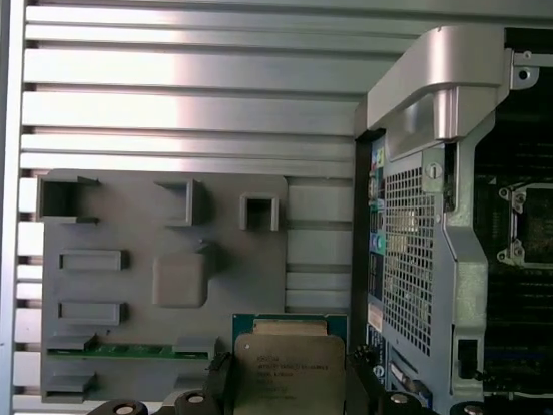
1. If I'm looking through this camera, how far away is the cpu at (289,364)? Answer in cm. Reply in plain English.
The depth of the cpu at (289,364) is 15.3 centimeters.
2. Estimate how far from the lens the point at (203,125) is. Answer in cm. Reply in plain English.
The camera sees the point at (203,125) at a depth of 36.2 centimeters.
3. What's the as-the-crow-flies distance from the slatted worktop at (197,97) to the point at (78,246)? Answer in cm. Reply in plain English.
The point at (78,246) lies at a distance from the slatted worktop at (197,97) of about 17.1 centimeters.
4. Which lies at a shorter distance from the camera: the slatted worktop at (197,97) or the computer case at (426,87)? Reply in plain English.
For the slatted worktop at (197,97) versus the computer case at (426,87), closer to the camera is the computer case.
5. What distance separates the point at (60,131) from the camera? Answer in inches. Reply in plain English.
The distance from the camera to the point at (60,131) is 14.1 inches.
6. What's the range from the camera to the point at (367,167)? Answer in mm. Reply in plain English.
The camera is separated from the point at (367,167) by 350 millimeters.
